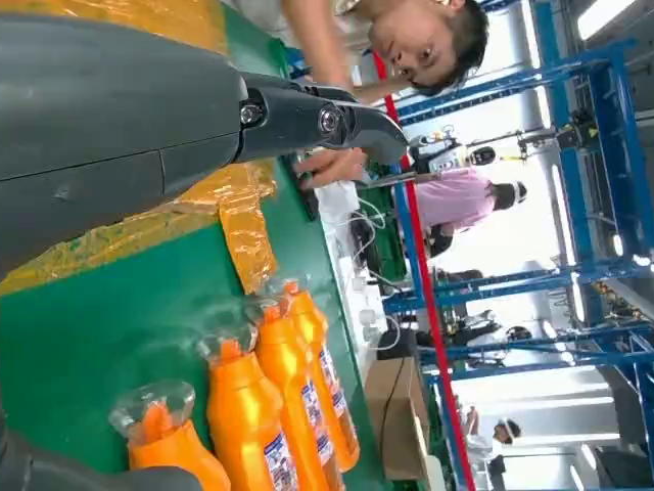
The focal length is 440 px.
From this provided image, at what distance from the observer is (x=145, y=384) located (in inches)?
13.68

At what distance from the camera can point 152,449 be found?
0.995 ft

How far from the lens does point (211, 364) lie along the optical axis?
0.410 metres

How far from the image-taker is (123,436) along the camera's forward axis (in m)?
0.310
